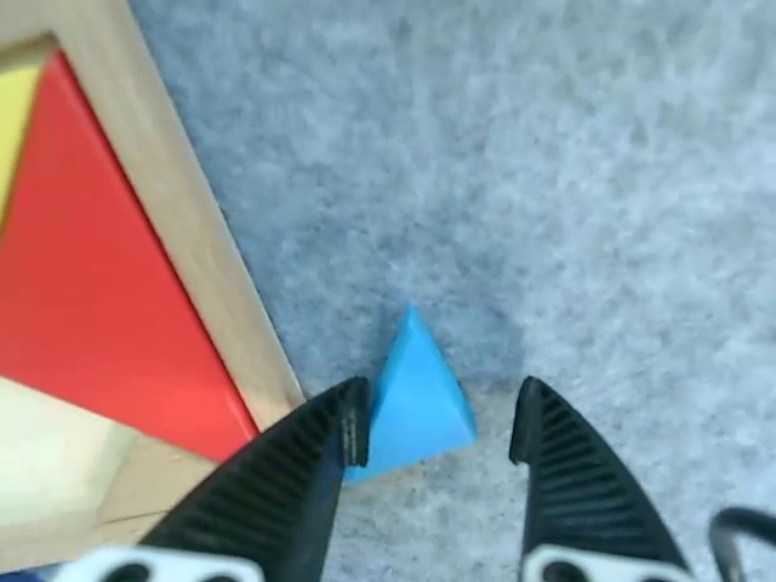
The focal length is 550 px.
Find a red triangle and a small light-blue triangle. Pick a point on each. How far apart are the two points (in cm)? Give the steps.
Red triangle: pixel (103, 332), depth ≈ 11.4 cm
Small light-blue triangle: pixel (421, 412), depth ≈ 12.3 cm
Difference across the image ≈ 6.9 cm
Depth difference = 12.3 - 11.4 = 0.9 cm
Distance = √(difference across the image² + depth difference²) = √(6.9² + 0.9²) = 7.0 cm
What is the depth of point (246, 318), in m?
0.113
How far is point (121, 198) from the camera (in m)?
0.102
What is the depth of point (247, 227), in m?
0.114
